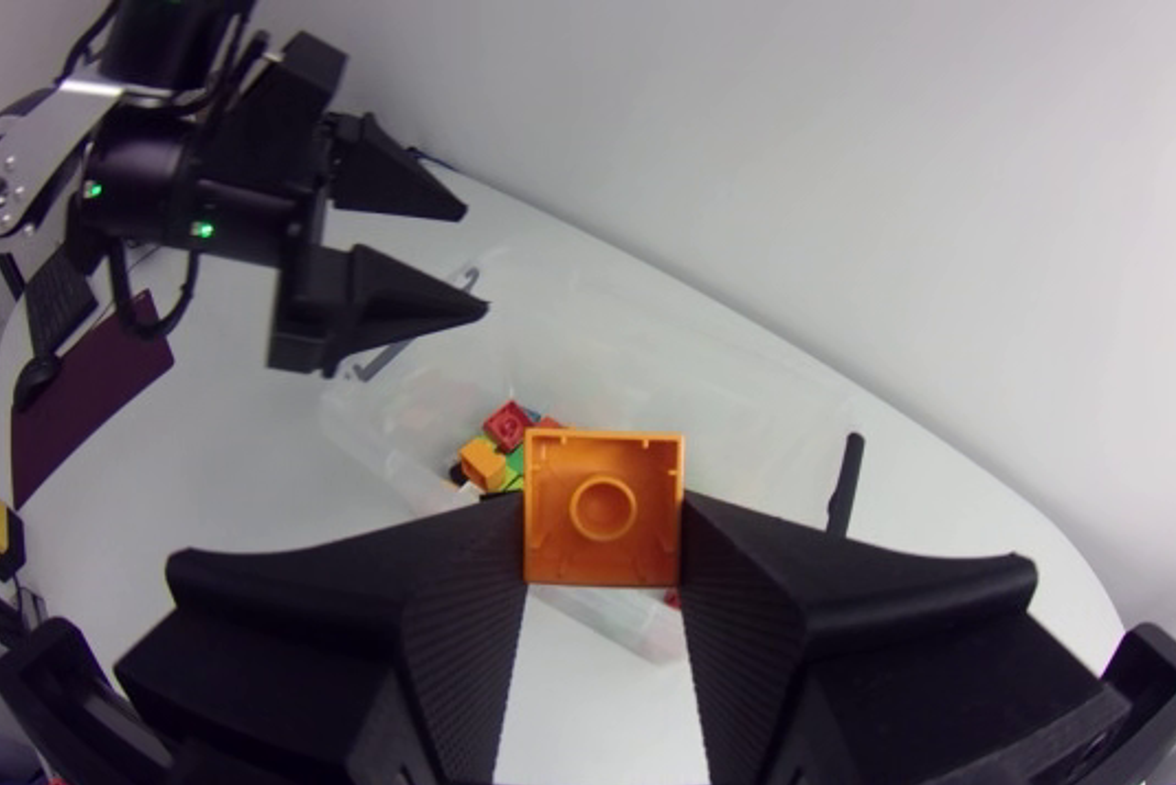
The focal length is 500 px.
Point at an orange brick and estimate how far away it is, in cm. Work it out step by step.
Pixel: (601, 506)
Edges: (599, 585), (605, 431)
Size in pixels = sqrt((605 - 599)^2 + (585 - 431)^2) = 154 px
Actual size ≈ 3.4 cm
Distance from the camera = focal length * actual size / size in pixels = 500 * 3.4 / 154 = 11.0 cm
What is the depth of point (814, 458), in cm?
31.3
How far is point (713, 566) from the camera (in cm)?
7.7
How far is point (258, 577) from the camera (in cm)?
4.2
